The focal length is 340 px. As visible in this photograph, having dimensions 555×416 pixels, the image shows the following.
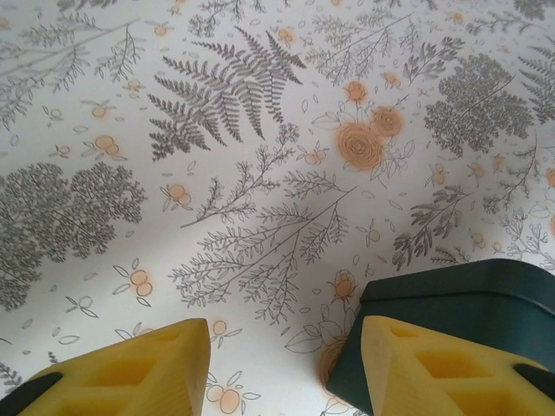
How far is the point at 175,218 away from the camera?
226 mm

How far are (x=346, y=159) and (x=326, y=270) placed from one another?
3.71 inches

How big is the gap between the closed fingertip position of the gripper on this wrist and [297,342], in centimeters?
13.7

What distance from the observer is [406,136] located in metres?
0.30

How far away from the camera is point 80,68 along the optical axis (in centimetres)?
24.3

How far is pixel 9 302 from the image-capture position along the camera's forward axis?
18.7 cm

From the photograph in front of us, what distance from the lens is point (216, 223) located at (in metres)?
0.23

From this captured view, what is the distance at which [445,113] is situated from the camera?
32.5 cm

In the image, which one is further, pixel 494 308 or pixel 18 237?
pixel 18 237

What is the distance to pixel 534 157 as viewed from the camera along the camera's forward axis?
13.32 inches

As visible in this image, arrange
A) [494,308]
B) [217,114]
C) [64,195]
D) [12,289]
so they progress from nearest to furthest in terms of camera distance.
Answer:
[494,308] → [12,289] → [64,195] → [217,114]

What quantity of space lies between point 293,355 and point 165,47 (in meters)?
0.25

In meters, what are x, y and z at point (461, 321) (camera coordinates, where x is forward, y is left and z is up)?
(0.134, -0.073, -0.045)

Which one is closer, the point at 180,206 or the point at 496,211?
the point at 180,206

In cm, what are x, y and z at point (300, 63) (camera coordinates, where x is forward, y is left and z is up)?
(29.8, -1.8, 12.8)

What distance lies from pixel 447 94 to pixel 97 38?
31.6 centimetres

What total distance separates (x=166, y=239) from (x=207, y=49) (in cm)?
16.3

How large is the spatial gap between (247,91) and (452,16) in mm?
274

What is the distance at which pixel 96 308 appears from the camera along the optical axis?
197mm

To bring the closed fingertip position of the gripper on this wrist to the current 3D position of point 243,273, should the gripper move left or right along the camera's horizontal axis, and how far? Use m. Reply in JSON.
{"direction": "left", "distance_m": 0.027}

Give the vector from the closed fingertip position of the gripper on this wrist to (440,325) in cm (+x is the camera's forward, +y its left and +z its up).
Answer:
(5.1, -6.7, -1.6)

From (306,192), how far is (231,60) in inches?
5.08

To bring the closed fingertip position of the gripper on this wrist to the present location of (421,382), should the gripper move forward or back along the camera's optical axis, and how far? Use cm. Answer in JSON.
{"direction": "back", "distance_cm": 3.5}

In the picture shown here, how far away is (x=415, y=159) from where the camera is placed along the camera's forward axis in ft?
0.97

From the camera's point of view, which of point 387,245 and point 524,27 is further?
point 524,27

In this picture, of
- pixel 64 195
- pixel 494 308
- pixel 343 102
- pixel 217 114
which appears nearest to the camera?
pixel 494 308

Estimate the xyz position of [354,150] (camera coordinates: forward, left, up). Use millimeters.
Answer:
(282, -62, 49)
